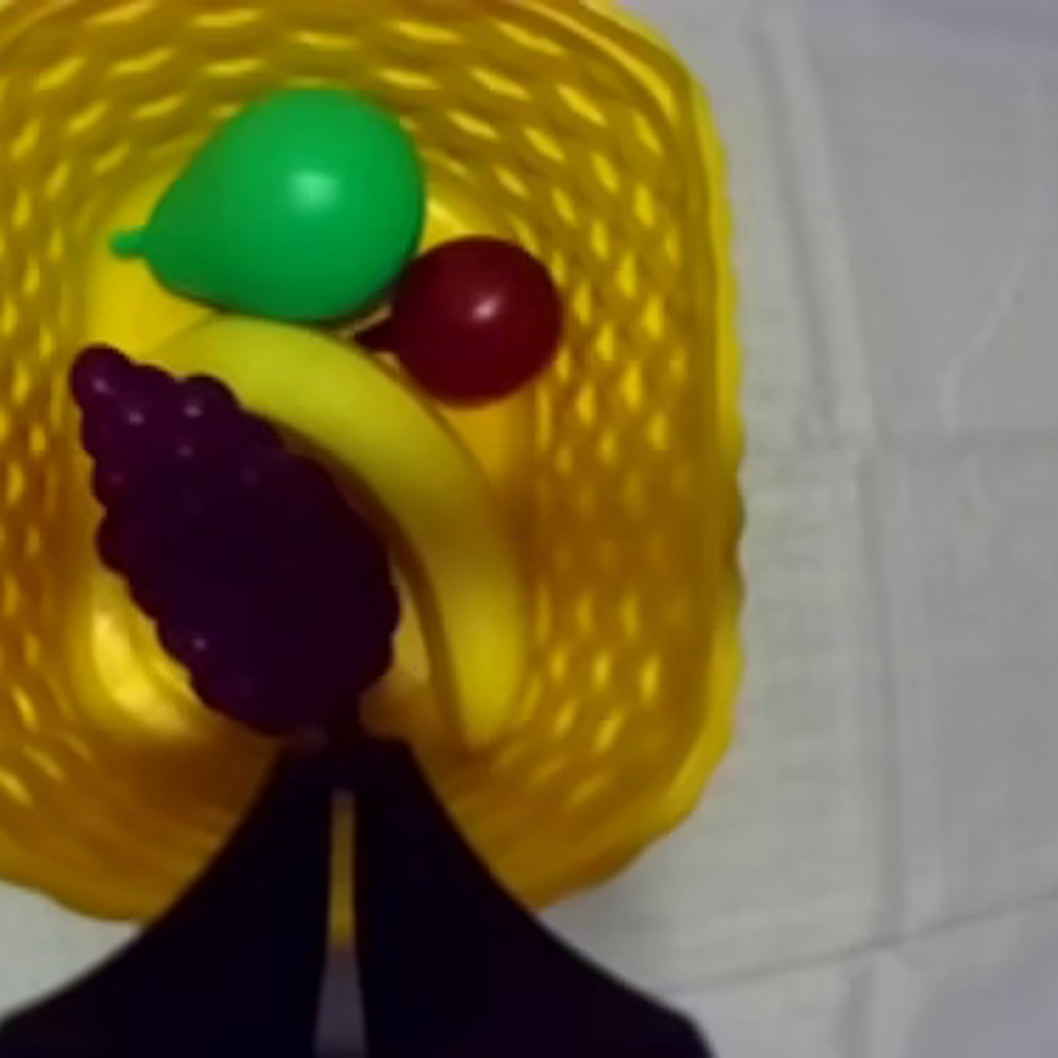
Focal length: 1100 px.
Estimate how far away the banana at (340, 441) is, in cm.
29.5
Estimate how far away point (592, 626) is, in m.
0.283
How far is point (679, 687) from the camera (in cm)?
23.3
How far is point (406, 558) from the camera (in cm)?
28.8
